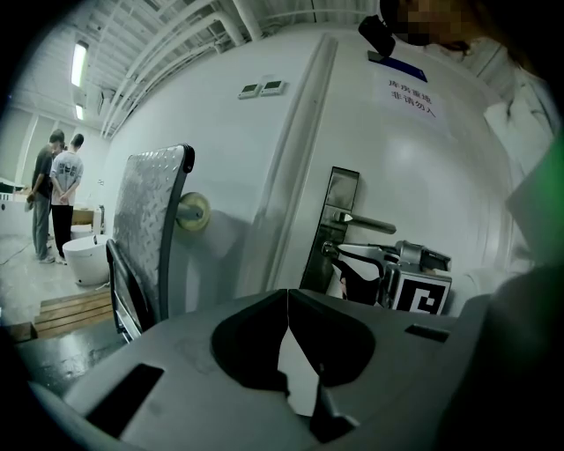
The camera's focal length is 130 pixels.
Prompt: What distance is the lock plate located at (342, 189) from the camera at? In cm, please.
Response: 29.5 centimetres

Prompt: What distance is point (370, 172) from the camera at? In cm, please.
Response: 28.7 centimetres

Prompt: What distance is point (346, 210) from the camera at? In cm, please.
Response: 29.1 centimetres

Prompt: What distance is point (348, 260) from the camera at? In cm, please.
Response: 29.8 centimetres

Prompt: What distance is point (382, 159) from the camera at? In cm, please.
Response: 27.8 centimetres

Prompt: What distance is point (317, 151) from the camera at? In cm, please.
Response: 31.8 centimetres

